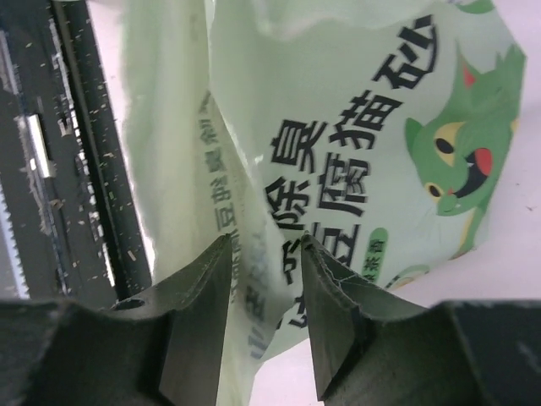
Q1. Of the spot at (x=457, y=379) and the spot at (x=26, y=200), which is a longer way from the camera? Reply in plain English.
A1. The spot at (x=26, y=200) is farther.

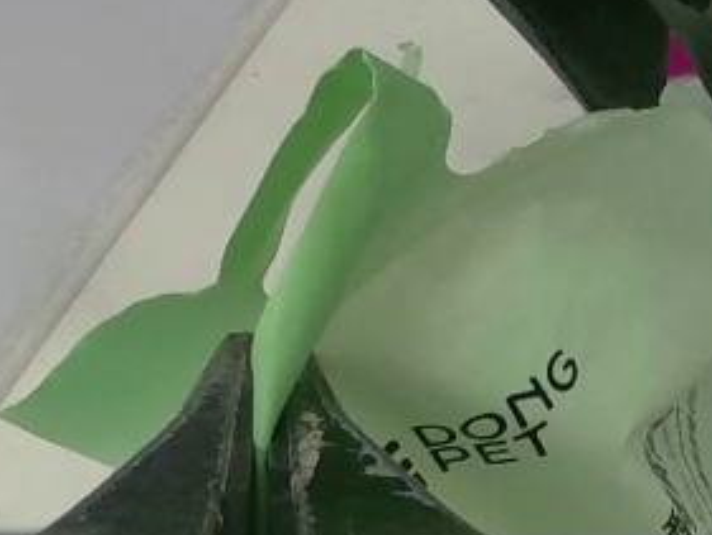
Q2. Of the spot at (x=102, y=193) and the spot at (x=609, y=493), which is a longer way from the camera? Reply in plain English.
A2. The spot at (x=102, y=193) is farther.

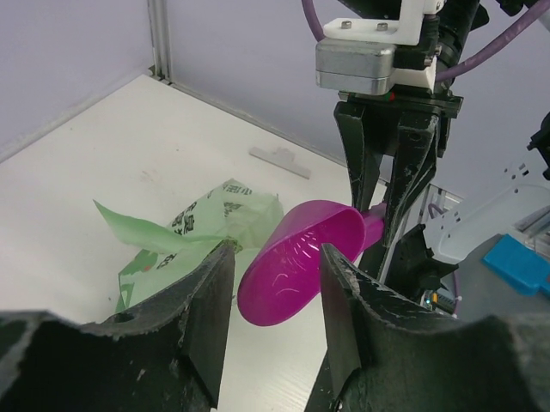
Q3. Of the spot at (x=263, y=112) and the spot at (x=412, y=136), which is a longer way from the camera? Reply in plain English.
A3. The spot at (x=263, y=112) is farther.

